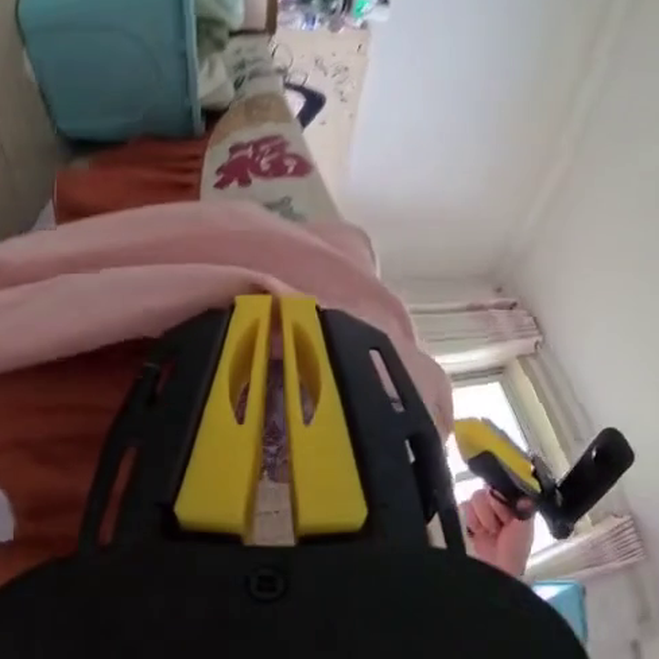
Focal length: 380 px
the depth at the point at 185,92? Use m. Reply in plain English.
In camera coordinates, the point at 185,92 has a depth of 0.492m.
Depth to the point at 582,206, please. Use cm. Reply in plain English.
Measured from the camera, the point at 582,206 is 269.2cm away.
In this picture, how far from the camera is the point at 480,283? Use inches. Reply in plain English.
Along the camera's viewing axis, the point at 480,283 is 135.4in out.
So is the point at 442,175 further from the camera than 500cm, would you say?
No
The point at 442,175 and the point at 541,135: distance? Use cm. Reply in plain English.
The segment joining the point at 442,175 and the point at 541,135 has a length of 95.2cm.
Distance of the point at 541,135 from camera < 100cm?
No
